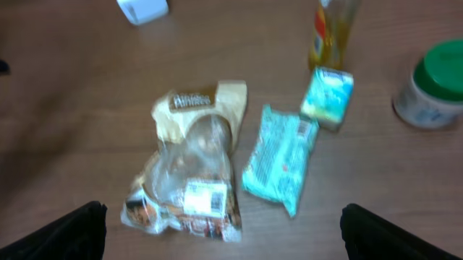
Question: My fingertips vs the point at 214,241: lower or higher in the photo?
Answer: Higher

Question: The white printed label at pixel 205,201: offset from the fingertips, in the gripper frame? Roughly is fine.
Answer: 3 cm left, 12 cm down, 15 cm forward

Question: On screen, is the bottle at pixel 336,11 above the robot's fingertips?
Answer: Yes

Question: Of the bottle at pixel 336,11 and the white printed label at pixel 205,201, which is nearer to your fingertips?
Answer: Nearer: the white printed label

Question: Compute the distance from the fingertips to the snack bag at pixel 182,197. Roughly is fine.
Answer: roughly 20 cm

